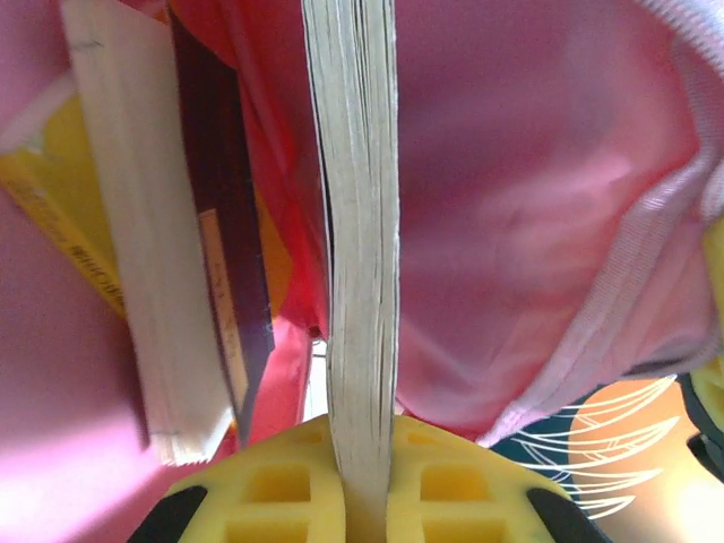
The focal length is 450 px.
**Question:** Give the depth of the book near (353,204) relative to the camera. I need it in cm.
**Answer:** 6.4 centimetres

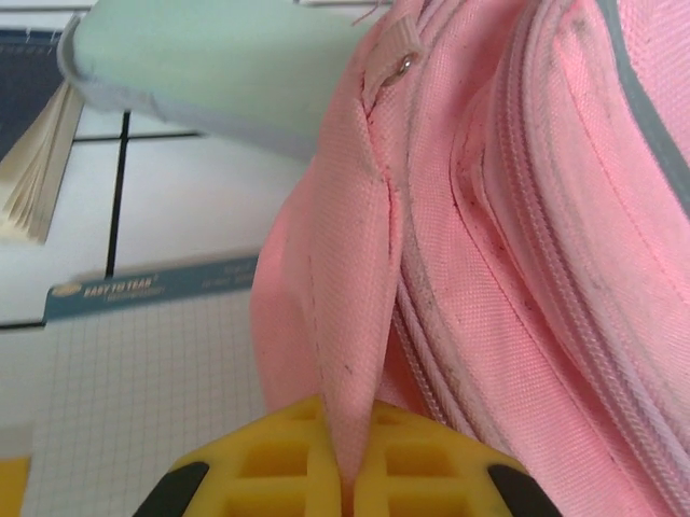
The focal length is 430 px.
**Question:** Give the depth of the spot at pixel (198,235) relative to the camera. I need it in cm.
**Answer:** 20.7 centimetres

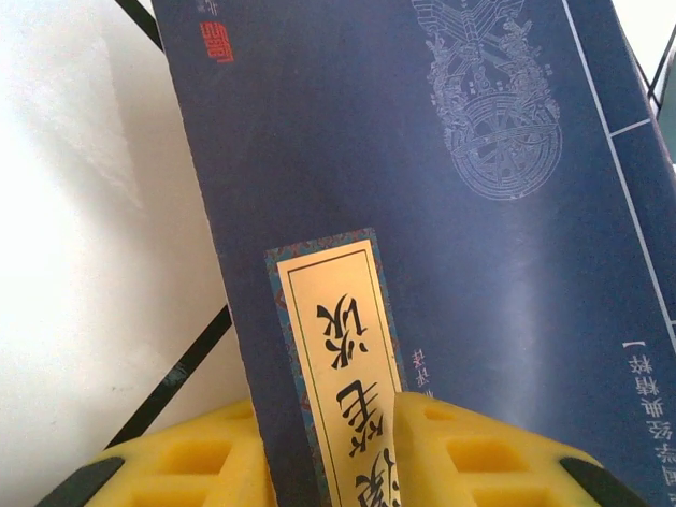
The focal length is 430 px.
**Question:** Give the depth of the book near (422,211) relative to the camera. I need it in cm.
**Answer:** 10.4 centimetres

